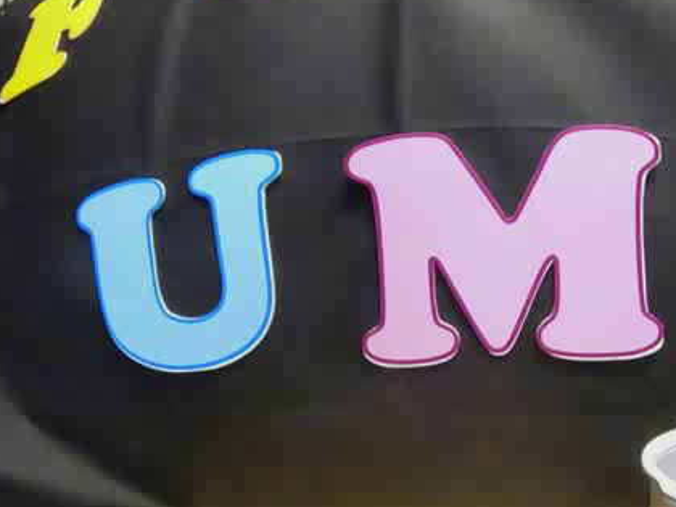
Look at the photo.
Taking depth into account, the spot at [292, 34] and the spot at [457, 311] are 49.4cm apart.
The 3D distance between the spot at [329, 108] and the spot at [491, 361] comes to 42.2cm.
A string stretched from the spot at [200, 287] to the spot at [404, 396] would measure 32.3cm.
